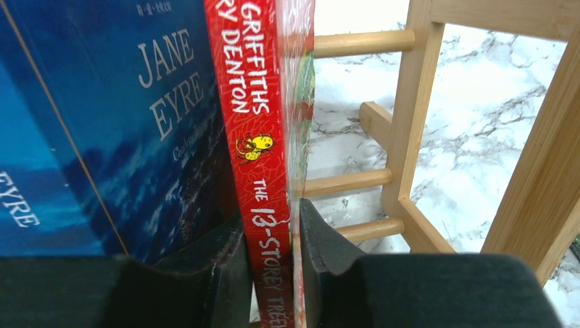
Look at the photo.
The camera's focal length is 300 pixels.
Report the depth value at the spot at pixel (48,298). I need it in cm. 3.1 centimeters
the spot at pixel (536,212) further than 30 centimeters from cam no
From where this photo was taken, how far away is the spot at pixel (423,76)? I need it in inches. 8.1 inches
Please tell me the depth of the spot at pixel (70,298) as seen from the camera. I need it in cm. 3.1 centimeters
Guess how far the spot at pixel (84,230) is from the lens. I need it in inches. 2.6 inches
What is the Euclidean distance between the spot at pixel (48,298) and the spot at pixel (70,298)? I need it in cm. 0.2 centimeters
